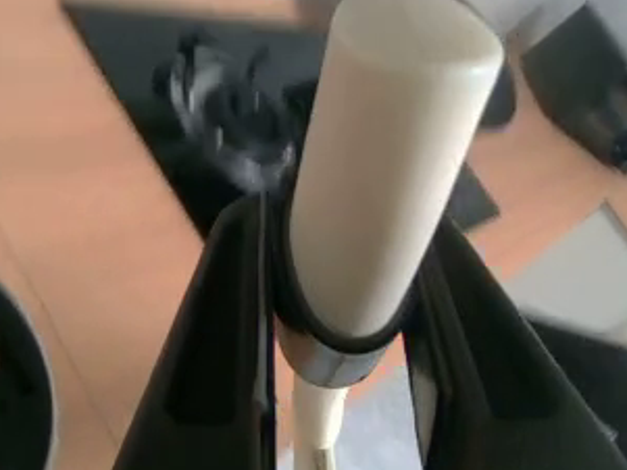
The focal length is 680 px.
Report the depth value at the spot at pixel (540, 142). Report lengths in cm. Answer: ~163.3 cm
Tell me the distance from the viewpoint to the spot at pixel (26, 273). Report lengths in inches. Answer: ~18.7 in
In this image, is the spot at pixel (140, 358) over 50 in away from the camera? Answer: no
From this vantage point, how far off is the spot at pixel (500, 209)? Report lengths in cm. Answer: ~125.2 cm
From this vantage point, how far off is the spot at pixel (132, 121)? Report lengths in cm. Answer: ~62.0 cm
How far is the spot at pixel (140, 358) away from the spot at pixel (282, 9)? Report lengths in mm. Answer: ~622 mm
